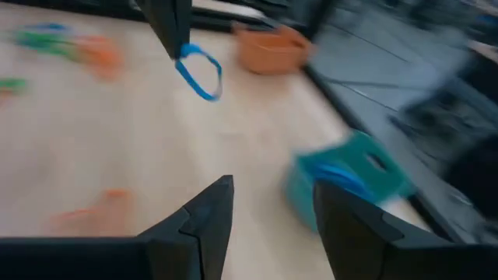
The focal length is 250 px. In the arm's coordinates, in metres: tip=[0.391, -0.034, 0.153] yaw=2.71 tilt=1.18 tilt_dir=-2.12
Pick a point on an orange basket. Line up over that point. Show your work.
Orange basket: pixel (274, 51)
Going straight down, the gripper lands: below the picture
Gap right in the picture ≈ 0.062 m
Gap up in the picture ≈ 0.385 m
Picture right, in the arm's axes = (cos(yaw), sin(yaw)) = (cos(2.71), sin(2.71)) = (-0.908, 0.418)
Picture up, in the arm's axes = (-sin(yaw), cos(yaw)) = (-0.418, -0.908)
Move = gap right * picture right + gap up * picture up = 0.062 * (-0.908, 0.418) + 0.385 * (-0.418, -0.908) = (-0.217, -0.324) m
Goal = tip + move = (0.391, -0.034) + (-0.217, -0.324) = (0.174, -0.358) m
Length of the move = sqrt((-0.217)^2 + (-0.324)^2) = 0.390 m
Lined up already (within 0.02 m)? 0.390 >= 0.02, so no
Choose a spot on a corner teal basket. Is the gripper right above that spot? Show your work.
Corner teal basket: pixel (360, 156)
Going straight down, the gripper lands: below the picture
Gap right in the picture ≈ 0.196 m
Gap up in the picture ≈ 0.185 m
Picture right, in the arm's axes = (cos(yaw), sin(yaw)) = (cos(2.71), sin(2.71)) = (-0.908, 0.418)
Picture up, in the arm's axes = (-sin(yaw), cos(yaw)) = (-0.418, -0.908)
Move = gap right * picture right + gap up * picture up = 0.196 * (-0.908, 0.418) + 0.185 * (-0.418, -0.908) = (-0.255, -0.086) m
Goal = tip + move = (0.391, -0.034) + (-0.255, -0.086) = (0.136, -0.120) m
Length of the move = sqrt((-0.255)^2 + (-0.086)^2) = 0.269 m
Lined up (within 0.02 m)? 0.269 >= 0.02, so no
